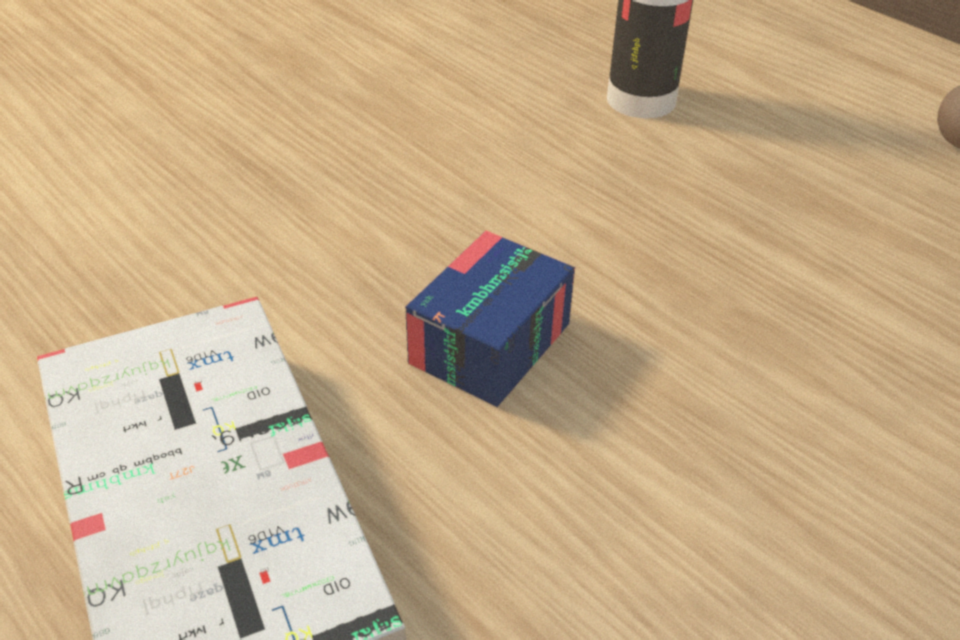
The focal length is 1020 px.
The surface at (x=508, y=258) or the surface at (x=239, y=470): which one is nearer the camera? The surface at (x=239, y=470).
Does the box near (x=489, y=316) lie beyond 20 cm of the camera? Yes.
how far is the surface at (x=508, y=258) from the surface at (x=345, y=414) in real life 10.4 cm.
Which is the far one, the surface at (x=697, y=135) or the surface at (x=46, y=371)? The surface at (x=697, y=135).
